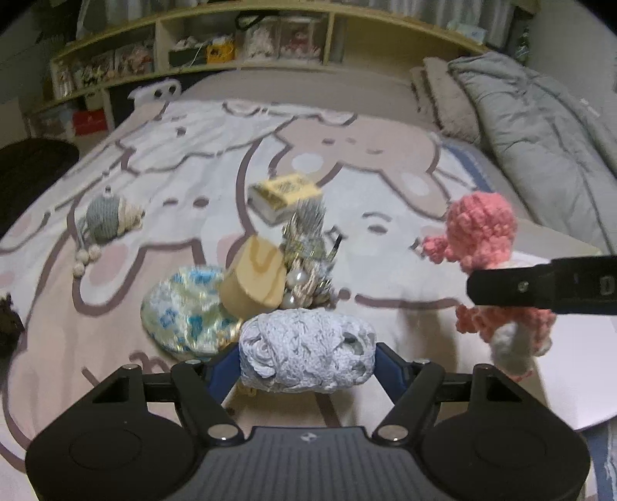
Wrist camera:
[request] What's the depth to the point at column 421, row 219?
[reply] 35.8 cm, roughly.
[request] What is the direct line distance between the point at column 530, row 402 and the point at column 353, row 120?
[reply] 61.7 cm or so.
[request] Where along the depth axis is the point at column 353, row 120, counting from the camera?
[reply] Approximately 54.4 cm.
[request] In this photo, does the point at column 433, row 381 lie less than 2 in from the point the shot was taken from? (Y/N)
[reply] N
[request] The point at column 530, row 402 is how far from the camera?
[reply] Maybe 5.9 cm.
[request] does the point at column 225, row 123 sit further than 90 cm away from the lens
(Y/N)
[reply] N
